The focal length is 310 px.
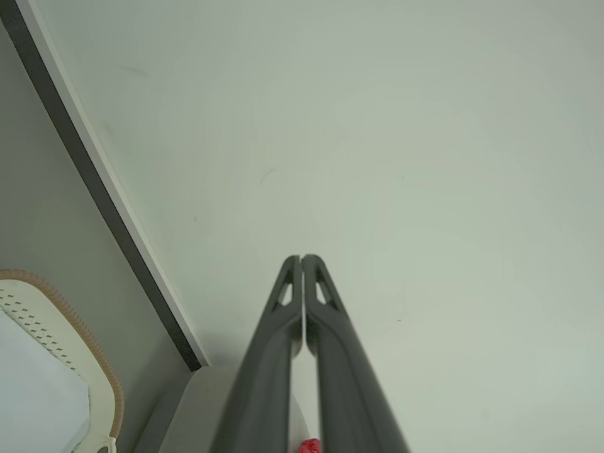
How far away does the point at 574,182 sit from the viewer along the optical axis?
54.0 centimetres

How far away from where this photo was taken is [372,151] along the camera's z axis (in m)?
0.547

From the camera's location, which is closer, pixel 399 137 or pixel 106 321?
pixel 399 137

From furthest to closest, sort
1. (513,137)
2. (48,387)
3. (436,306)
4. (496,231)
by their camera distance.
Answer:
(436,306)
(496,231)
(513,137)
(48,387)

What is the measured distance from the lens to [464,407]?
87.1cm

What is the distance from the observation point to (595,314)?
2.192ft

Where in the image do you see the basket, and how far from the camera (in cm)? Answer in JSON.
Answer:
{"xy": [49, 315], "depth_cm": 37.6}

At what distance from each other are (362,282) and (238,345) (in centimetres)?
39.0

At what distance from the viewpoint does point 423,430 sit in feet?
3.105

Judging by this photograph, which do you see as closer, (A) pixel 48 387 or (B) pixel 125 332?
(A) pixel 48 387

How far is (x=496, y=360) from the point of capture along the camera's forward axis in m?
0.767

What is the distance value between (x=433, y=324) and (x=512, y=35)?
0.587 metres

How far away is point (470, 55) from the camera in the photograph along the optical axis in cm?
46.7

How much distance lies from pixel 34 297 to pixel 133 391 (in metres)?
0.415

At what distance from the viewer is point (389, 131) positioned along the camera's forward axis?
0.529 meters

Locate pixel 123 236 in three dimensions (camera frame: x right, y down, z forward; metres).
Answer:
(-0.398, 0.021, 0.670)

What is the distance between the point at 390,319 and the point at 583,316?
0.429 meters

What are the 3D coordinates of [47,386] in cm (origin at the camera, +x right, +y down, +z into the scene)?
(-35.0, 22.0, 39.1)
